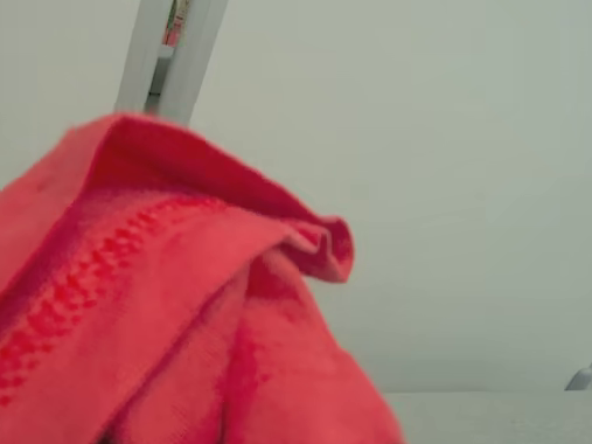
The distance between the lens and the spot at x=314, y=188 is 0.73 m.
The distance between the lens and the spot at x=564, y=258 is 1.00 m.
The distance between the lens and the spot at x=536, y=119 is 0.84 m.
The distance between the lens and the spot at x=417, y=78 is 0.73 m.
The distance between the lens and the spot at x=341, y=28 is 0.66 m.
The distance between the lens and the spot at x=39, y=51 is 0.52 m.
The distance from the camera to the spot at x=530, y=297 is 1.01 m.
